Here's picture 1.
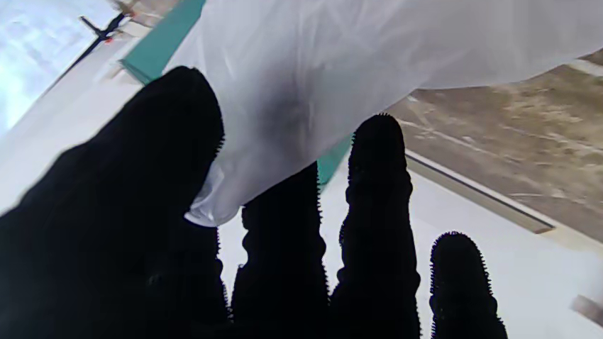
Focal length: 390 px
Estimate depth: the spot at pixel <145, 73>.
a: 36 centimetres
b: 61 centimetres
a
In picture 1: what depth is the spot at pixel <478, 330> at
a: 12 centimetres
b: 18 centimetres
a
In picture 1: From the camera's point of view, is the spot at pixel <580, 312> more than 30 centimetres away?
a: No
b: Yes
b
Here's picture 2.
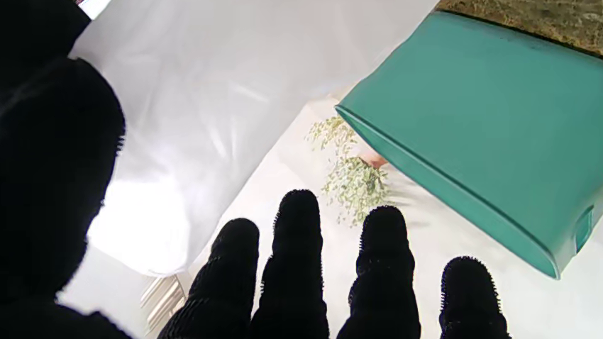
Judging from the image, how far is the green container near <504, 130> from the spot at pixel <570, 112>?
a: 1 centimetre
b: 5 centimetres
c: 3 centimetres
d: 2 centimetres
b
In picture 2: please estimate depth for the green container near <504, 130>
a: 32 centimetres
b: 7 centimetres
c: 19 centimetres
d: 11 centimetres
a
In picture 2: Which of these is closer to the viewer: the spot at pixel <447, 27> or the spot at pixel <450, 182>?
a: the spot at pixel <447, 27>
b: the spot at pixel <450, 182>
b
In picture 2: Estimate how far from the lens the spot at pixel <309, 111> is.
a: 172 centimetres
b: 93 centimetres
b
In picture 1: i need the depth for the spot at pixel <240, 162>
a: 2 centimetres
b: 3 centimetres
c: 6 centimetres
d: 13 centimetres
d
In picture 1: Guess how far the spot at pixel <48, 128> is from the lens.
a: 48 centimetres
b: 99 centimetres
b
